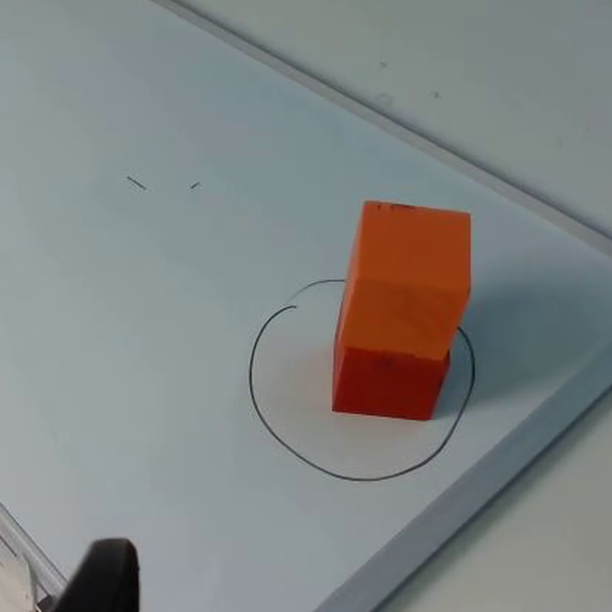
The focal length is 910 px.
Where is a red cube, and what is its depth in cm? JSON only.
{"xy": [386, 380], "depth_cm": 45.5}
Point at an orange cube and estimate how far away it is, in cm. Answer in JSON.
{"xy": [408, 279], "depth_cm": 40.4}
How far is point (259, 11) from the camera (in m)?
0.760
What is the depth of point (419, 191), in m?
0.595
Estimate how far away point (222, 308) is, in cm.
53.1
